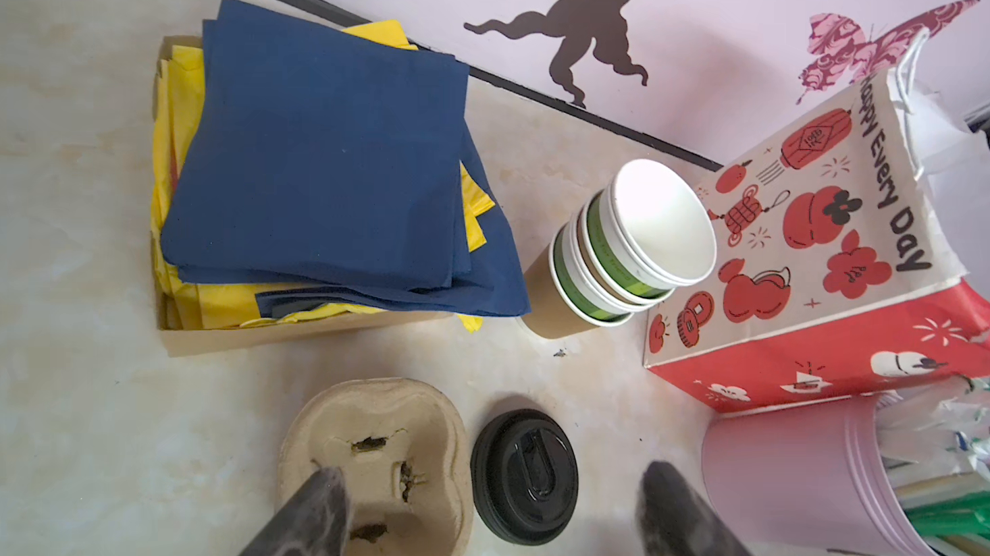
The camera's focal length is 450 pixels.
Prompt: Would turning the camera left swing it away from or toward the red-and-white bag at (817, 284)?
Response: away from

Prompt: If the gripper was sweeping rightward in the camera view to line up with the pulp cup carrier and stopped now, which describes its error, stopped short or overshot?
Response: overshot

